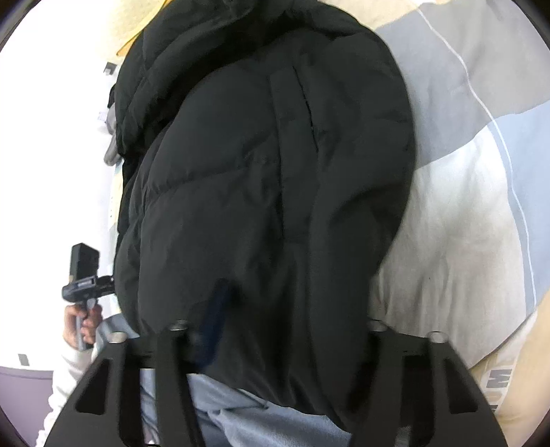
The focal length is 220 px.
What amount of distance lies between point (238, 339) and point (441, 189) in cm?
16.4

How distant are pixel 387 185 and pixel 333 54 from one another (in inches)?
5.21

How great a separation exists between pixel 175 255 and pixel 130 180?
1.174 ft

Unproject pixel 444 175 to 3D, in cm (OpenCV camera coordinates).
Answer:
(11.5, -3.3, 11.3)

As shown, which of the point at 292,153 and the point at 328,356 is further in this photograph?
the point at 292,153

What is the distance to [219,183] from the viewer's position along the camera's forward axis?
174 mm

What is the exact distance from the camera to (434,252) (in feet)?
0.378

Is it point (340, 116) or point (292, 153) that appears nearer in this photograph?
point (340, 116)

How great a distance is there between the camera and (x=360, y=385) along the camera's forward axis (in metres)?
0.062

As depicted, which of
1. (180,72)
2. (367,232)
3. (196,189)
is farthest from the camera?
(180,72)

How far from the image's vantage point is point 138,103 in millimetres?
260

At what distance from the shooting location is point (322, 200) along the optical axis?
0.119 m

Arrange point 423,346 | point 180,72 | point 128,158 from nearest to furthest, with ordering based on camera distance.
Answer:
point 423,346, point 180,72, point 128,158

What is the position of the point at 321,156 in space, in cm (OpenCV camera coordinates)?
(3.0, -4.4, 13.5)

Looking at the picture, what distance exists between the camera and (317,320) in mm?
95

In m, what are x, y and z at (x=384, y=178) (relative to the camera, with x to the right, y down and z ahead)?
(0.061, -0.025, 0.109)

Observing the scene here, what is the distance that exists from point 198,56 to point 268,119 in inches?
6.20

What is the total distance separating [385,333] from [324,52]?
0.715 ft

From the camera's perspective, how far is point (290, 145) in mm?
160

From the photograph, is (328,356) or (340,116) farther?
(340,116)

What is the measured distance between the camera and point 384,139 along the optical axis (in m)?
0.114

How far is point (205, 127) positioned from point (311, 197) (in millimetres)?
133

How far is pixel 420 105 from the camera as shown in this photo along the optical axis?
0.397 ft
